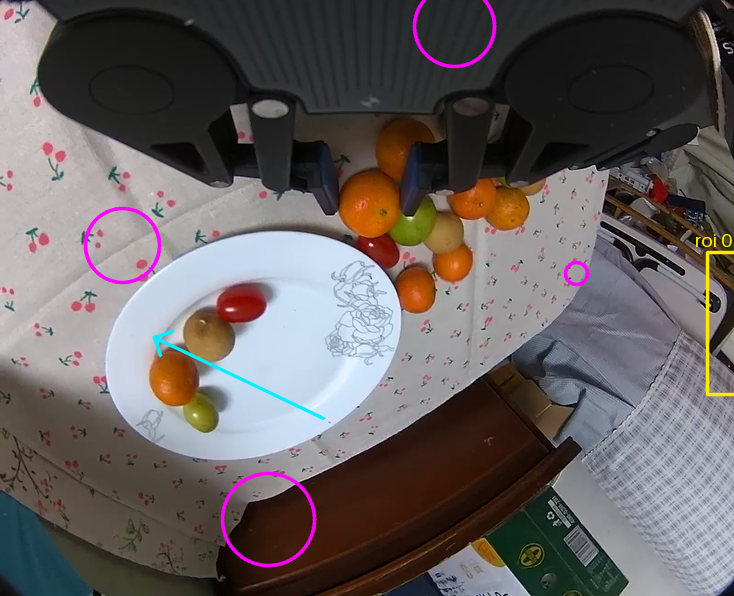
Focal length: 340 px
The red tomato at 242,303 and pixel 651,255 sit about 921 mm from each other.
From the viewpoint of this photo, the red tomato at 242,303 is 165 mm away.
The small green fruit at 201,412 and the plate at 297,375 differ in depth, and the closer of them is the small green fruit.
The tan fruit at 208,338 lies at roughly 157 mm from the camera.
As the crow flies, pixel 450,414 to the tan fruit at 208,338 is 360 mm.
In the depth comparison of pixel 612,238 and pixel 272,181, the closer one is pixel 272,181.
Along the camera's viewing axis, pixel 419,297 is 223 mm out.
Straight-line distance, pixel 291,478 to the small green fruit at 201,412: 191 mm.
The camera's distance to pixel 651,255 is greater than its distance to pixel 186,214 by 509 mm.
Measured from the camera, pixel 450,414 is 428 mm away.
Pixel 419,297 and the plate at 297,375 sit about 104 mm from each other.
